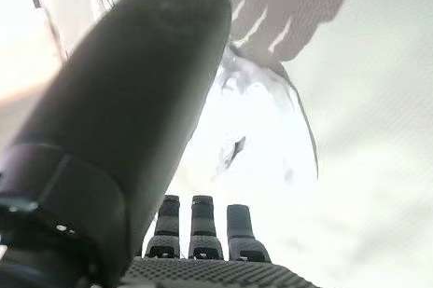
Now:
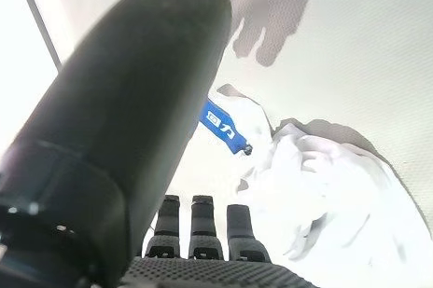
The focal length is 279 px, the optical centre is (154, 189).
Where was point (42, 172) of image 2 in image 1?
on the gripper
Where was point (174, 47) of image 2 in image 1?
on the gripper
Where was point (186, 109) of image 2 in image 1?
on the gripper
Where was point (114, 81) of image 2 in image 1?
on the gripper
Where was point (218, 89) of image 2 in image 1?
hidden
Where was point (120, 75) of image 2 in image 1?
on the gripper
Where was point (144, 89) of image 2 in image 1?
on the gripper
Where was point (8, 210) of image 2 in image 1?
on the gripper
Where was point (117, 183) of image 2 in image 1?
on the gripper
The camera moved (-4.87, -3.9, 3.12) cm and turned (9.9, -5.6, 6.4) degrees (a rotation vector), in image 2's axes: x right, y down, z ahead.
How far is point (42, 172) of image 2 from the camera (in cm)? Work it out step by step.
In image 1: it moves with the camera, so can't triangulate
Depth by eye: about 5.0 cm
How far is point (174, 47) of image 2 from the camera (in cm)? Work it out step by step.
In image 1: it moves with the camera, so can't triangulate
Depth by eye: about 6.8 cm
